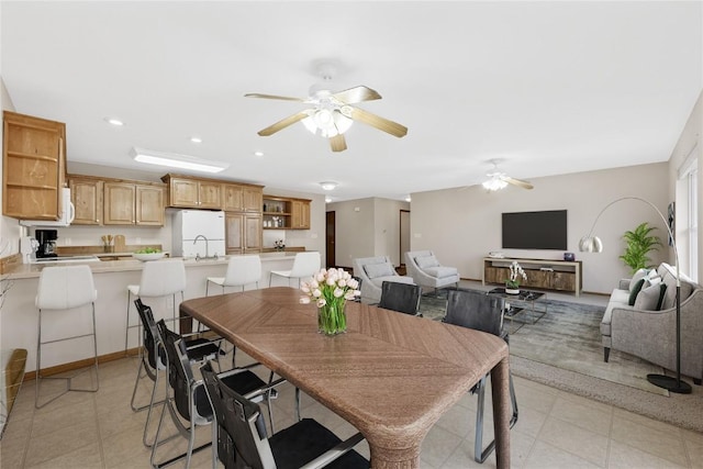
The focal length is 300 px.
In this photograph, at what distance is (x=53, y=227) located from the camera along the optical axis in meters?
4.42

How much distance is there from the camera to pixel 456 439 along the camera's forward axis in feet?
6.27

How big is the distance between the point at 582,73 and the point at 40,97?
442cm

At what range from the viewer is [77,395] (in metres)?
2.41

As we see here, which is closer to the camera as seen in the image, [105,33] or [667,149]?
[105,33]

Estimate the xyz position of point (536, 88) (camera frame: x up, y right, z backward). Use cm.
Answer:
(122, 154, -254)

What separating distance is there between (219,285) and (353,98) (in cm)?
269

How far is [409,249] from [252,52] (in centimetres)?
900

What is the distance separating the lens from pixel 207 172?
5562 millimetres

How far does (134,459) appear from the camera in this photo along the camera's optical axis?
68.6 inches

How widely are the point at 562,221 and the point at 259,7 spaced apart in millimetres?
6816

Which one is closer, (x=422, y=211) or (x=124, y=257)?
(x=124, y=257)

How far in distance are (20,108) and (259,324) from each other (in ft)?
10.4

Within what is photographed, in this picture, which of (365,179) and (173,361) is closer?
(173,361)

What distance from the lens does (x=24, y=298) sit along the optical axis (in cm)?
265

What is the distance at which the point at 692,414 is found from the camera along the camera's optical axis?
6.82ft

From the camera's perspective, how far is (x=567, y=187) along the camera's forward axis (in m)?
6.26

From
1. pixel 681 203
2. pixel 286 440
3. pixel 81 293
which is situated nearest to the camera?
pixel 286 440

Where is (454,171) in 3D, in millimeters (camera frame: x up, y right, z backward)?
(1202, 1971, -5844)

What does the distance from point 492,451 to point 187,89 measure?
11.1ft

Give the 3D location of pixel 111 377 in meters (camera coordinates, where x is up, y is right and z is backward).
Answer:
(-1.28, -2.15, -2.73)

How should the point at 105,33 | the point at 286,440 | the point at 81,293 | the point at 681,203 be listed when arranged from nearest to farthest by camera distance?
the point at 286,440
the point at 105,33
the point at 81,293
the point at 681,203

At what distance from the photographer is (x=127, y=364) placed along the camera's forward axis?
3010mm
